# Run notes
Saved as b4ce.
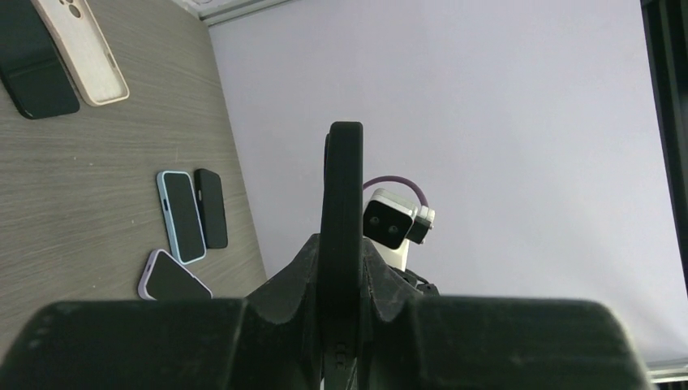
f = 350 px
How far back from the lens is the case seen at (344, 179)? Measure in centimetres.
11 centimeters

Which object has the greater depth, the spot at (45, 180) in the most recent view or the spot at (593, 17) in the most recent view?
The spot at (593, 17) in the most recent view

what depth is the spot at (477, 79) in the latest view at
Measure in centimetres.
78 centimeters

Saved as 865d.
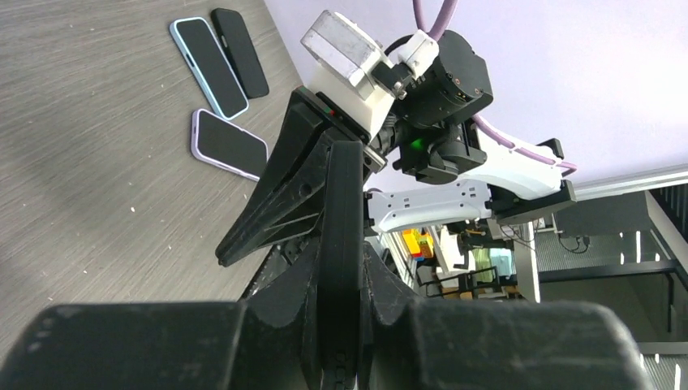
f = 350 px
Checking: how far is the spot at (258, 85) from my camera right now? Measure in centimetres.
63 centimeters

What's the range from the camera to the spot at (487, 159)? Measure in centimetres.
36 centimeters

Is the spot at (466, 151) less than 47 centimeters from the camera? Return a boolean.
True

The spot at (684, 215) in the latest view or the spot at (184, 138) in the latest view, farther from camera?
The spot at (684, 215) in the latest view

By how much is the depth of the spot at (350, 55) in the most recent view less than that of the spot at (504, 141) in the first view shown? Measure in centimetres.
60 centimeters

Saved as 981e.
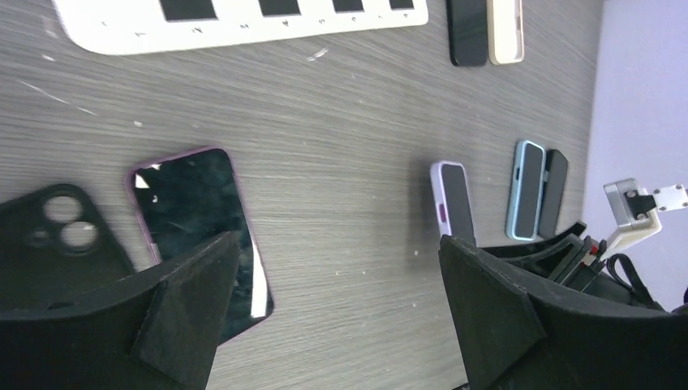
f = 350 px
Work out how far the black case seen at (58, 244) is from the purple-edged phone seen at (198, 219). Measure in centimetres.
8 centimeters

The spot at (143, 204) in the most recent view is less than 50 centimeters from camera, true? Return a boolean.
True

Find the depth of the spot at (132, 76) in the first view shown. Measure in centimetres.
54 centimeters

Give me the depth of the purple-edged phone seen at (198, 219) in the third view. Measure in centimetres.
25 centimeters

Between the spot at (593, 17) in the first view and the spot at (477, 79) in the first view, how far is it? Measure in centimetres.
26 centimeters

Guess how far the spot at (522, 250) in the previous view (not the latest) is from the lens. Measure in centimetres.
112 centimeters

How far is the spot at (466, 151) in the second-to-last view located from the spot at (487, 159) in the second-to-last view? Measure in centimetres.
4 centimeters

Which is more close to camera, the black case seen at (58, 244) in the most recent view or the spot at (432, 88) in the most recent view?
The black case seen at (58, 244) in the most recent view

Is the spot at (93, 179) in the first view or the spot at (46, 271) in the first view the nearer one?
The spot at (46, 271) in the first view

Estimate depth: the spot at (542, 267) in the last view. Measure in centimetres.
29 centimeters

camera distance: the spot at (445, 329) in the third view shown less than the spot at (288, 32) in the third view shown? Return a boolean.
False

